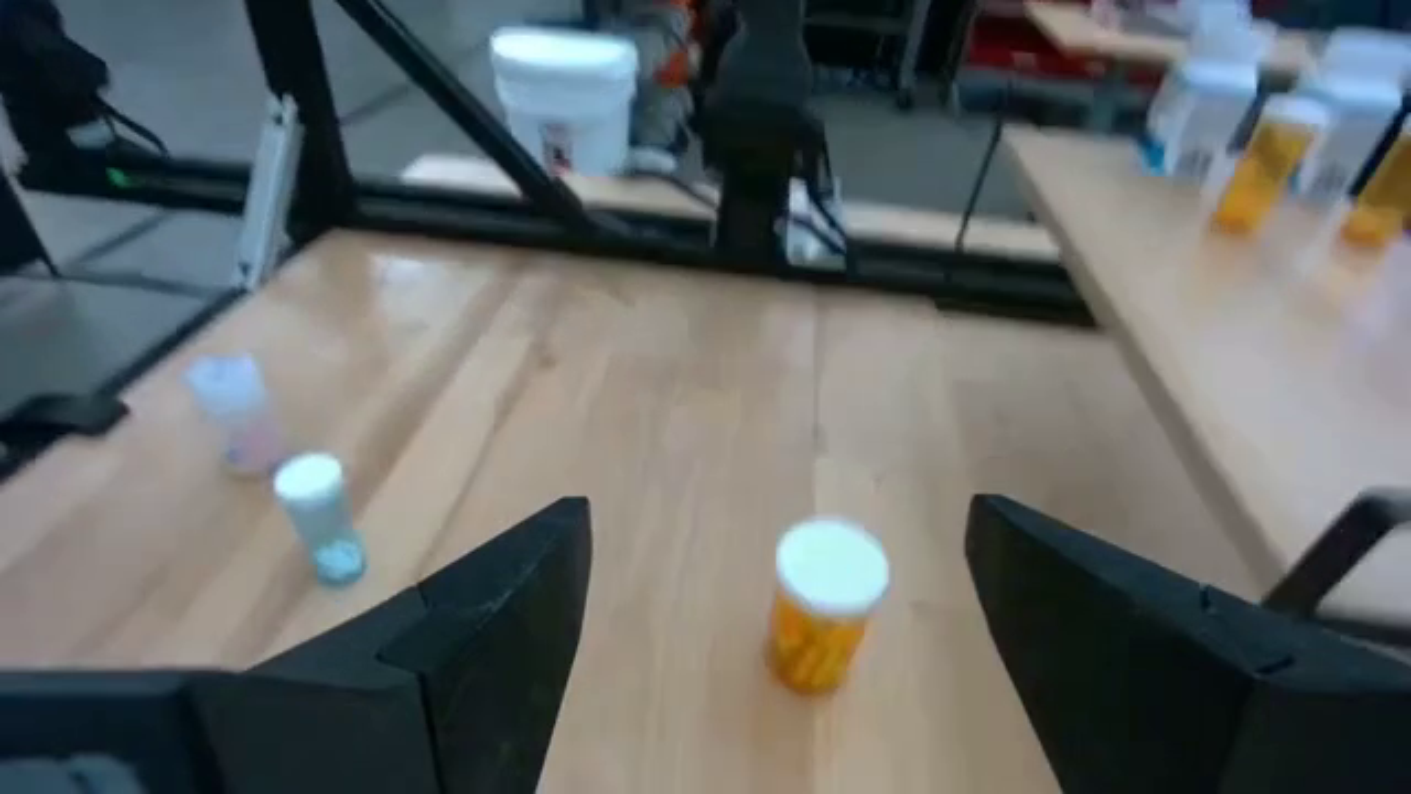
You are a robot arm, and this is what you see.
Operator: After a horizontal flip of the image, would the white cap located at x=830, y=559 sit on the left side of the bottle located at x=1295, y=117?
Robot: no
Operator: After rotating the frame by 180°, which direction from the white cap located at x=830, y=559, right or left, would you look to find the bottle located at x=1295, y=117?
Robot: left
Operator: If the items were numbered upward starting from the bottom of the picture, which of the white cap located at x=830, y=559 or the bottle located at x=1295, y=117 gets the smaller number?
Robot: the white cap
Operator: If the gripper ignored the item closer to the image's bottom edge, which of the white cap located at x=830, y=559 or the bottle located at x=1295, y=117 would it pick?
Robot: the bottle
